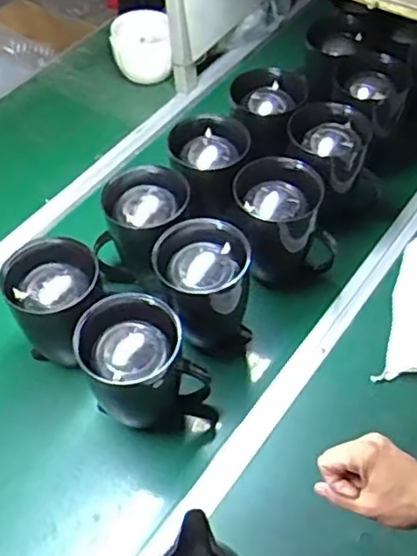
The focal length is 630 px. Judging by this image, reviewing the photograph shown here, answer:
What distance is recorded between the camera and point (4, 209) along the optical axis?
4.210 ft

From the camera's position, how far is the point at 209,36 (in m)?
1.339

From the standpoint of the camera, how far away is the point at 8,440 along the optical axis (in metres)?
0.914

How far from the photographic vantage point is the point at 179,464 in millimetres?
888

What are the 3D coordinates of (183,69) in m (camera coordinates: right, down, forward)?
(-0.052, -0.438, 1.336)

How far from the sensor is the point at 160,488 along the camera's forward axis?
2.824 ft

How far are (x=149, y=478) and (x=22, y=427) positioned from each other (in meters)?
0.205

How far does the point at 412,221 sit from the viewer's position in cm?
112.2

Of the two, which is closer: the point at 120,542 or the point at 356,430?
the point at 120,542

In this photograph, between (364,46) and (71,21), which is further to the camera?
(71,21)

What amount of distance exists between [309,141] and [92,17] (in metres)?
1.113

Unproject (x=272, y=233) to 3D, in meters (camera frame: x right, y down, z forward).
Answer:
(0.103, -0.073, 1.035)

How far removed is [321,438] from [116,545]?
1.001ft

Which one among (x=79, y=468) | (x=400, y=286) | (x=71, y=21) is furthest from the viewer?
(x=71, y=21)

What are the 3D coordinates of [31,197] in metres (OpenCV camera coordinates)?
(-0.363, -0.165, 1.306)

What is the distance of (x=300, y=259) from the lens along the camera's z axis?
1.053 m

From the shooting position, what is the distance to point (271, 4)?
146.1cm

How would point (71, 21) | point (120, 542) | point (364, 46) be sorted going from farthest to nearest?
point (71, 21)
point (364, 46)
point (120, 542)

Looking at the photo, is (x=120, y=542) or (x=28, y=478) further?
(x=28, y=478)

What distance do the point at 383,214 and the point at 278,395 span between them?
1.359 ft

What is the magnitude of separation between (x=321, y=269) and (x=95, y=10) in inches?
49.32

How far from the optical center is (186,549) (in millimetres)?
624

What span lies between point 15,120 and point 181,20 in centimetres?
40.6
